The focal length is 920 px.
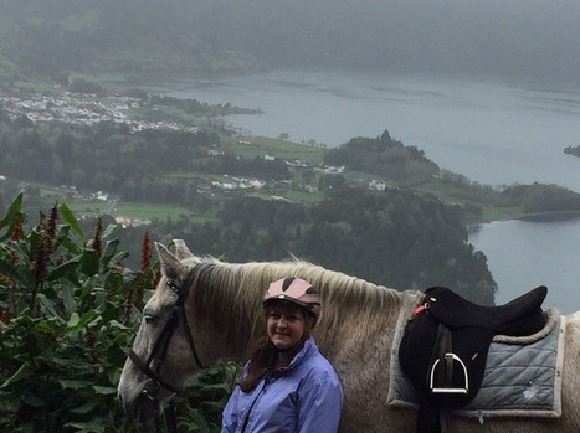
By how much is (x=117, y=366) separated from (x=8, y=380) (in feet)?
2.32

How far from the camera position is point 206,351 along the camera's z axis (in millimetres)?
4291

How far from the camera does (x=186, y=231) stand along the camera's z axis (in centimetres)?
1199

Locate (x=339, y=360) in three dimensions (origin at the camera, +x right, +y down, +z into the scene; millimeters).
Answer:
(217, 625, 3983)

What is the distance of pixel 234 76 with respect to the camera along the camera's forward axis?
4173 centimetres

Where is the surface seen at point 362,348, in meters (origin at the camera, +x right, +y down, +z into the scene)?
(0.32, 0.57, 4.00)

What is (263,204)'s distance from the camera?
538 inches

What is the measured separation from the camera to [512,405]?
3.69m

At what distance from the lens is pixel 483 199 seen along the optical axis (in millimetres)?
17151

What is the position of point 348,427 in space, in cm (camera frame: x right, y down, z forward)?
(25, 90, 388)

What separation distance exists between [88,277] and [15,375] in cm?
108

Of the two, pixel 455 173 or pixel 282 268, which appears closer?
pixel 282 268

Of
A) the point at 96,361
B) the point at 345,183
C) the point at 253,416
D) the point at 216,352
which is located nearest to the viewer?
the point at 253,416

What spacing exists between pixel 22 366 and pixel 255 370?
3113 millimetres

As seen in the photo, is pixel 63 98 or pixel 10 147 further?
pixel 63 98

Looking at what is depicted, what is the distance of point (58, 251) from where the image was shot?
7.41 metres

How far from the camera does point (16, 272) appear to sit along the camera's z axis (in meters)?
6.94

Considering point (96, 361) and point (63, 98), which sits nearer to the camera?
point (96, 361)

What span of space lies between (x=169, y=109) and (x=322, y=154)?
10.2m

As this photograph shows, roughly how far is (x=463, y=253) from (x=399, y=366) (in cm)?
786

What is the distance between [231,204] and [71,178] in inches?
240

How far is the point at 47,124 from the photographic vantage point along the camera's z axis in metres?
23.9

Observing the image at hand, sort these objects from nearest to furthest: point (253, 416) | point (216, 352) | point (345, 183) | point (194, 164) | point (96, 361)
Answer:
point (253, 416), point (216, 352), point (96, 361), point (345, 183), point (194, 164)
